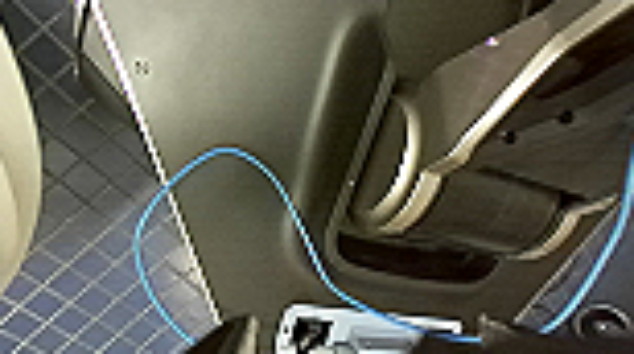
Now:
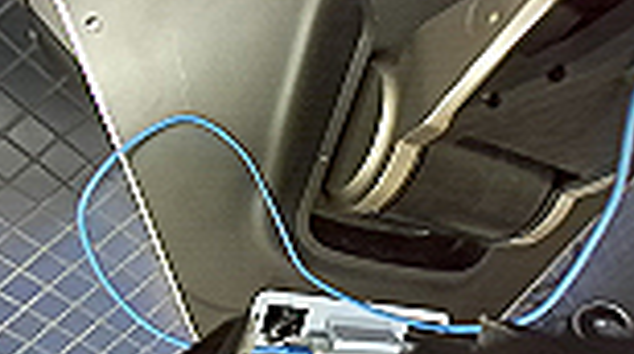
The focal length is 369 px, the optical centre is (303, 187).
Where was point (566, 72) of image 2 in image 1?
[574, 116]
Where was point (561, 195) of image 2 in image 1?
[567, 214]
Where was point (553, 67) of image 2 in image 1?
[562, 112]
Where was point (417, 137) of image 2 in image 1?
[441, 167]
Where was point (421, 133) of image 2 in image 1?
[445, 164]
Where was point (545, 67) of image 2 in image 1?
[555, 112]
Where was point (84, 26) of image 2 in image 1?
[133, 68]
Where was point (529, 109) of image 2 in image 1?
[540, 143]
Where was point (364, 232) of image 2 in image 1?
[387, 249]
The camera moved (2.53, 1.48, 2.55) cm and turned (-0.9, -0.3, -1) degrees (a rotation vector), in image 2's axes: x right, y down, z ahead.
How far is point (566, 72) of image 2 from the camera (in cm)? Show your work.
Same point in image 1: (574, 116)
Lens distortion: small
Without the rotation = (574, 116) rotated by (0.9, 0.3, 1) degrees = (579, 114)
Shift in y = 114 - 72 = 42 px
Pixels from centre = 114 - 187 = -73 px
Depth = (focal length * move down - pixels from centre * move ahead) / shift = (369 * 1.48 - (-73) * 2.55) / 42 = (546.12 - (-186.15)) / 42 = 732.27 / 42 = 17.4 cm
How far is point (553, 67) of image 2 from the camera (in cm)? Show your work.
Same point in image 1: (562, 112)
Lens distortion: small
Without the rotation = (562, 112) rotated by (0.9, 0.3, 1) degrees = (567, 110)
Shift in y = 110 - 67 = 43 px
Pixels from centre = 110 - 187 = -77 px
Depth = (focal length * move down - pixels from centre * move ahead) / shift = (369 * 1.48 - (-77) * 2.55) / 43 = (546.12 - (-196.35)) / 43 = 742.47 / 43 = 17.3 cm
